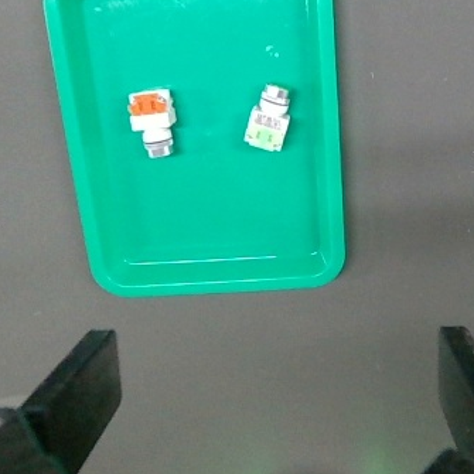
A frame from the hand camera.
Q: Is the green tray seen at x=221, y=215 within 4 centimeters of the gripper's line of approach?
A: No.
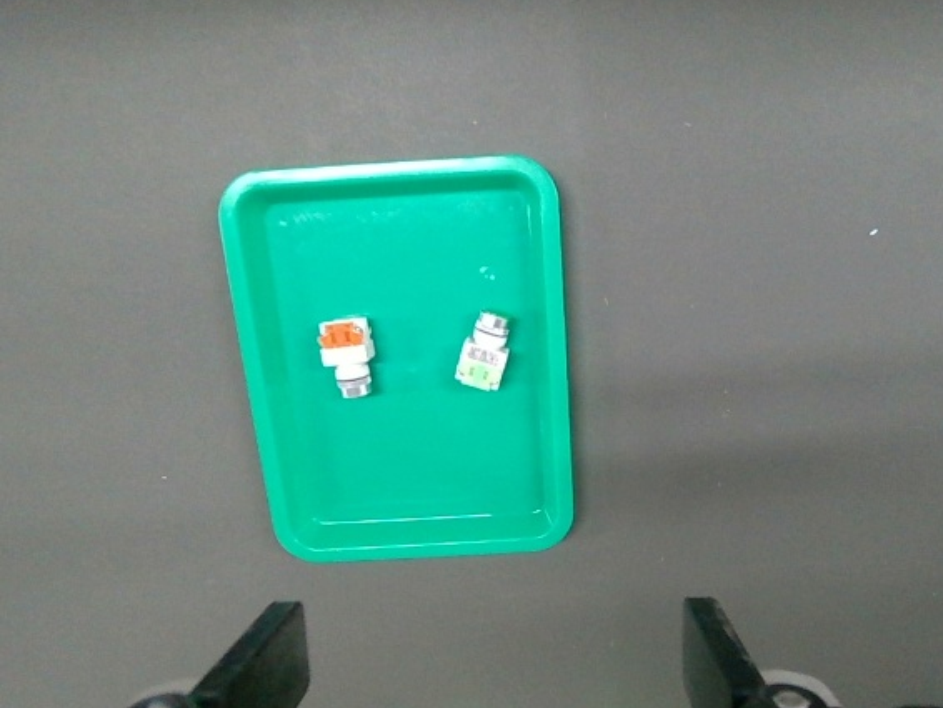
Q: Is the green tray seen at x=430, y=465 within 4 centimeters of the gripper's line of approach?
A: No.
